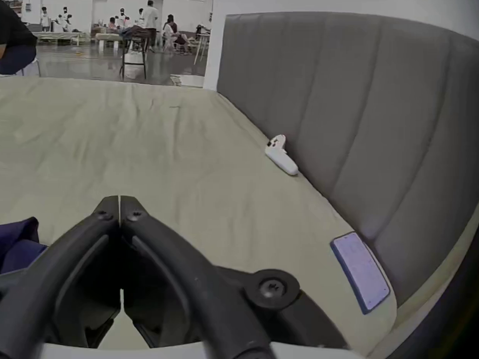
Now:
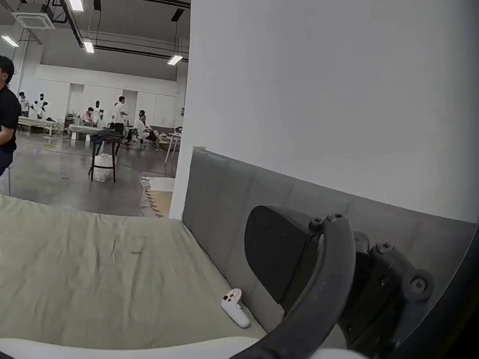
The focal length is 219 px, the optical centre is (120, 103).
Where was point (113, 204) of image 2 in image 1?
hidden
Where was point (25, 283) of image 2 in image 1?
[65, 130]
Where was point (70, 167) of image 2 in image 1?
[100, 69]
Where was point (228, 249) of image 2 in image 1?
[267, 101]
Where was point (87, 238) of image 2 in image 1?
[125, 97]
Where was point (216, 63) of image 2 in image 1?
out of view
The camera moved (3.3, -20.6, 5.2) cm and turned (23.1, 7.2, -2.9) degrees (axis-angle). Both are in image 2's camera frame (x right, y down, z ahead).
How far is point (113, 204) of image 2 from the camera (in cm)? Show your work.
Match in image 1: hidden, so can't triangulate
Depth by eye ~ 226.7 cm
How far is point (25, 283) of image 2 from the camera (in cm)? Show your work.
Match in image 1: (65, 130)
Lens distortion: too large to triangulate
Depth by eye ~ 41.5 cm
